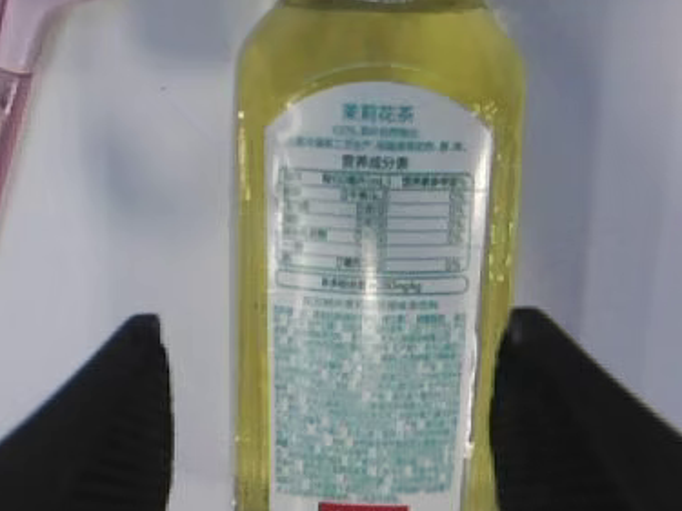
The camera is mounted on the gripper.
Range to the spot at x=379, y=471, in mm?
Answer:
185 mm
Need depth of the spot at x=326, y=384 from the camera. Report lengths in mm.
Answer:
180 mm
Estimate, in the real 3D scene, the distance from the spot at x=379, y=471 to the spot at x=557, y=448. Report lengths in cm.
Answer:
9.4 cm
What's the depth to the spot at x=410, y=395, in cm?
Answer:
18.0 cm
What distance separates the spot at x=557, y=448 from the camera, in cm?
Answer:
9.6 cm
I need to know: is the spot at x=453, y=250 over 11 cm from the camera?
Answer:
yes
